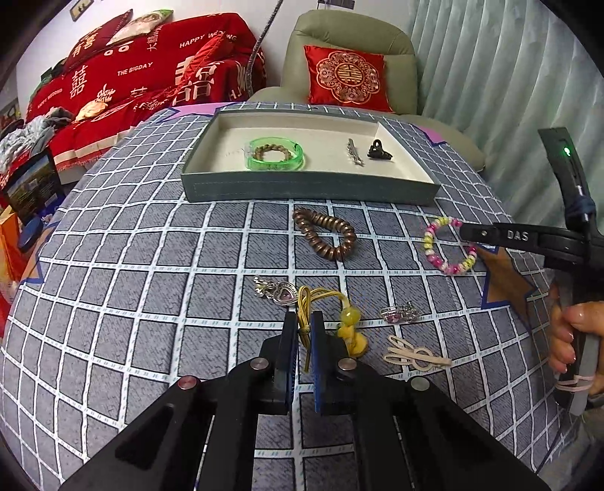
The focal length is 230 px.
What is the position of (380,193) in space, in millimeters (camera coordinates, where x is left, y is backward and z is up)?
(-84, -241, 72)

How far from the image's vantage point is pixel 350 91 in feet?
2.780

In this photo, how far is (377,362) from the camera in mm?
143

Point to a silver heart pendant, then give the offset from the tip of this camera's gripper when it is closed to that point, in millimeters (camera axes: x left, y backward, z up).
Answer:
(279,292), offset (18, -35, 10)

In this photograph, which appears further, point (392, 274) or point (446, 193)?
point (446, 193)

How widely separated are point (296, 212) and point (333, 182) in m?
0.054

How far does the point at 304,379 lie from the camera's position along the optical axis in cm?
13.3

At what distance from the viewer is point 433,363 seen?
0.143 metres

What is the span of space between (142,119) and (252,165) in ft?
3.173

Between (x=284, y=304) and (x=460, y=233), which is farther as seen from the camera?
(x=460, y=233)

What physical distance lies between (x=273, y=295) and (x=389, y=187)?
0.170 m

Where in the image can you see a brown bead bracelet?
[326, 234]

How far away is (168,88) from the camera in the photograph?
2.880 feet

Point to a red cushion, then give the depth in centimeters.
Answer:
(347, 75), 82.1 centimeters

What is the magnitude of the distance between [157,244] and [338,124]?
34.9cm

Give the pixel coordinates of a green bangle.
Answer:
[275,153]

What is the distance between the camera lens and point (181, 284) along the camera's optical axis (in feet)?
0.530

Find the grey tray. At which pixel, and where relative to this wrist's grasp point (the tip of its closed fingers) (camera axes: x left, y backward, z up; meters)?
(309, 189), offset (-0.005, -0.096, 0.104)

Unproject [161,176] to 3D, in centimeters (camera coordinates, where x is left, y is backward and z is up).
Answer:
(18.3, -24.3, 10.4)

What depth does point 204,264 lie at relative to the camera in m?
0.175

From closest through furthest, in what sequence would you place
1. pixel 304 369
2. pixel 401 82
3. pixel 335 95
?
pixel 304 369 < pixel 335 95 < pixel 401 82

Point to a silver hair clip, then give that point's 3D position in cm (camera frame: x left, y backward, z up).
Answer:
(355,151), at (-7.3, -31.0, 15.7)

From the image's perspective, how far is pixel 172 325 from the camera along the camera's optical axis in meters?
0.141
